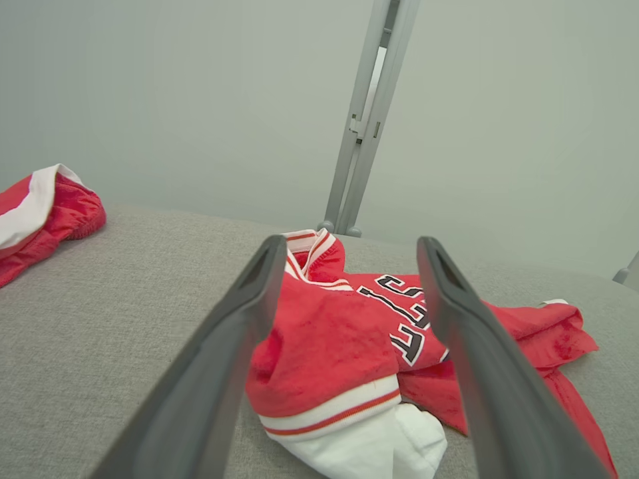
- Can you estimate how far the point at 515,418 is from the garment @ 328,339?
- About 152 mm.
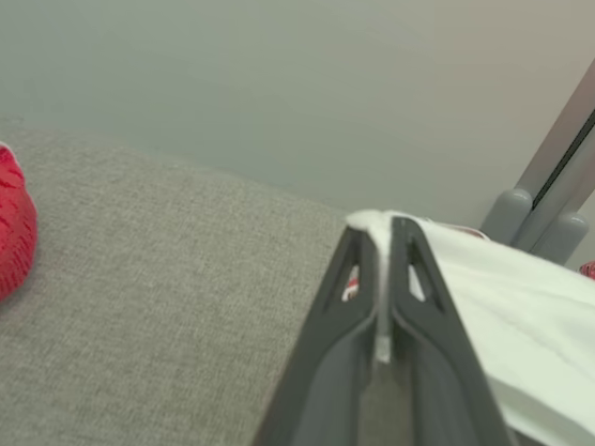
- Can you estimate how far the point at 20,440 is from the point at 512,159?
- About 504 mm.
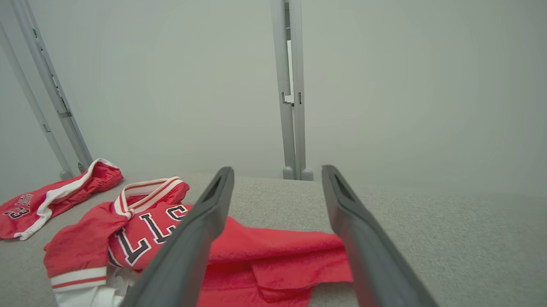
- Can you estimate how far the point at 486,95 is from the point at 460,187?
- About 269 mm.
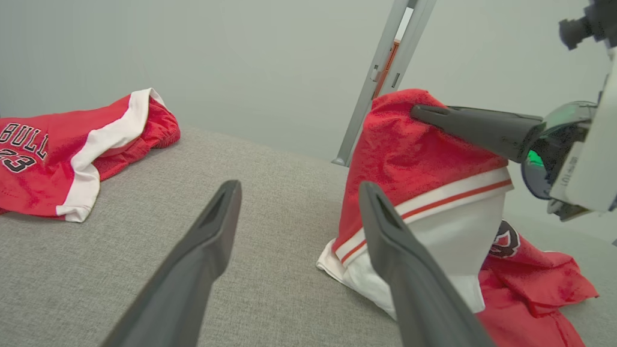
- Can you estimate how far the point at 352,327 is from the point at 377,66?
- About 631 mm.
